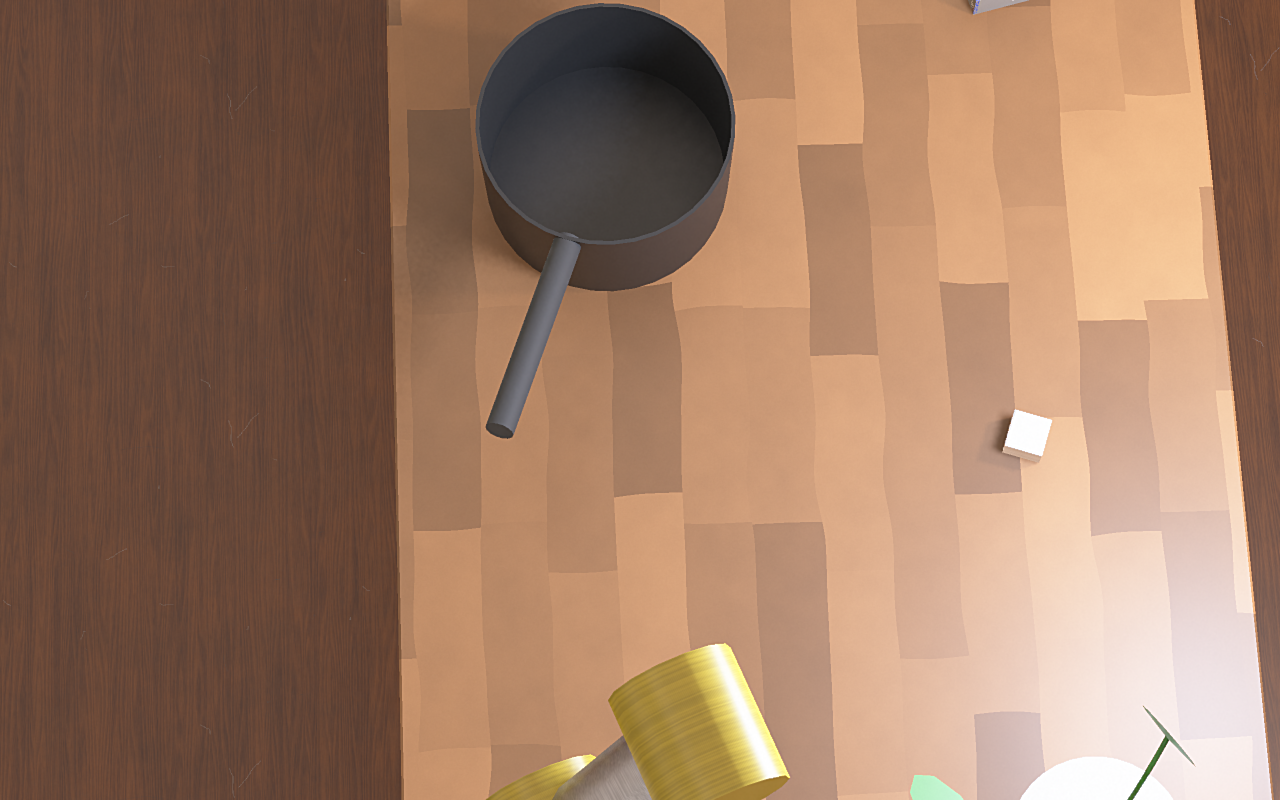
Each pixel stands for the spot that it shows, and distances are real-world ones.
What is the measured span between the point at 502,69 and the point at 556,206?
0.418ft

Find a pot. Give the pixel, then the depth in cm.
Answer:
(600, 161), 263.3 cm

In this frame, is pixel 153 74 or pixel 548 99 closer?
pixel 548 99

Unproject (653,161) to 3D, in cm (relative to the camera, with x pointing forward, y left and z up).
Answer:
(263.3, -1.1, 19.1)

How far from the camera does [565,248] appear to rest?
2.492 metres

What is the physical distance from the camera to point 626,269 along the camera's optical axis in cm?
255.6

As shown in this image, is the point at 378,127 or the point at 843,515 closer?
the point at 843,515

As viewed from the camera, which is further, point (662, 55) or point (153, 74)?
point (153, 74)

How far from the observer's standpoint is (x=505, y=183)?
2628mm

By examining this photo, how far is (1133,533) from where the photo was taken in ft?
8.347

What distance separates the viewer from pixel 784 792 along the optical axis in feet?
8.149

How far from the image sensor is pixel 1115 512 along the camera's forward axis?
2.549m

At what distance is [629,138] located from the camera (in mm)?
2639

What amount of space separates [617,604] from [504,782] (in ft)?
0.533

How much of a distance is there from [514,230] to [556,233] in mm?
68

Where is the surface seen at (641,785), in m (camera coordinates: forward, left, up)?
(1.779, -0.001, -0.209)

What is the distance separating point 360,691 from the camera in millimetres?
3440

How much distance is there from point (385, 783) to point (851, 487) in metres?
1.012
